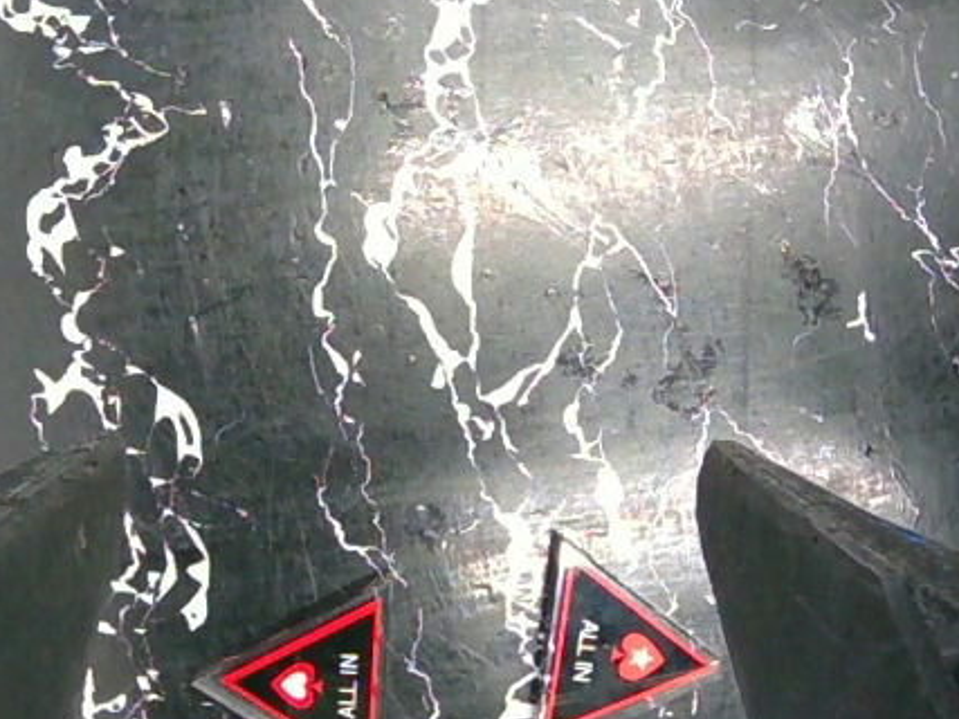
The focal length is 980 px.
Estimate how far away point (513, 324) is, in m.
0.316
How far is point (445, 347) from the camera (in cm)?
31.5
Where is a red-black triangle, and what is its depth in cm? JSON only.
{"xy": [620, 657], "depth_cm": 30.9}
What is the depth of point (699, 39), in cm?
31.8
